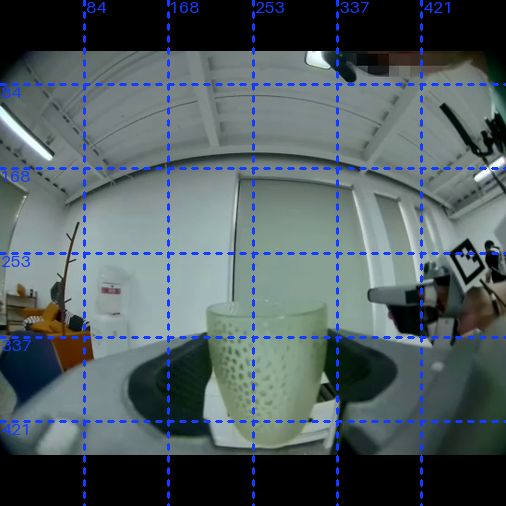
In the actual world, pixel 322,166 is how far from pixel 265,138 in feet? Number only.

3.3

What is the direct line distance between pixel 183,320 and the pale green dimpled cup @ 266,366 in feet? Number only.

5.1

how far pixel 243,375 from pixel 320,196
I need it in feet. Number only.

7.9

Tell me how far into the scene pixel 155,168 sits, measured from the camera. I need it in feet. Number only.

6.7

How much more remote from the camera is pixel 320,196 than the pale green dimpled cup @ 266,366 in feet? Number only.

6.4

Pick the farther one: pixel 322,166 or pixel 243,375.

pixel 322,166

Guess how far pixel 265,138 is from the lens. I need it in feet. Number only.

5.7

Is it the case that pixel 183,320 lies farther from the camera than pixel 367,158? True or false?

False.

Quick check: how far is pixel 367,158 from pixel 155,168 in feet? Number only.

11.7

